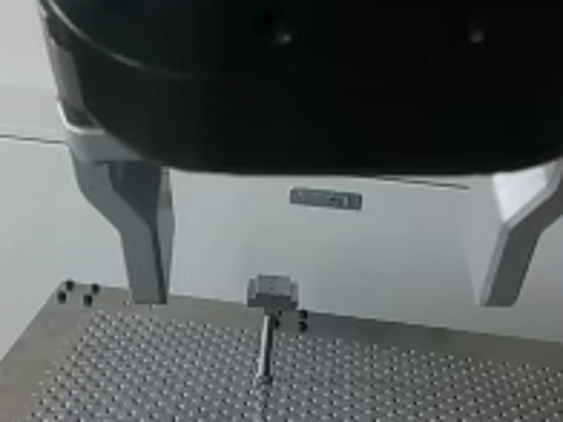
Quick one: depth of the point at <47, 179>?
A: 56.9 in
B: 115.8 in
C: 235.7 in
D: 27.9 in
A
Estimate how far from the lens the point at <110, 271> is.
A: 15.5 in
B: 8.0 in
C: 30.3 in
D: 59.0 in
D
Depth to the point at <73, 368>, please.
A: 32.7 in
B: 157.3 in
C: 71.8 in
A
How far apart are the point at <420, 397> and the point at <47, 179> in real space, point to point?
A: 13.5 in
B: 21.0 in
C: 8.7 in
D: 32.6 in
D
Of the point at <156, 357> and the point at <377, 268>, which one is farther from the camera?
A: the point at <377, 268>
B: the point at <156, 357>
A
Determine whether the point at <165, 386> is located at a distance greater than 60 in from the camera.
A: No
B: Yes
A
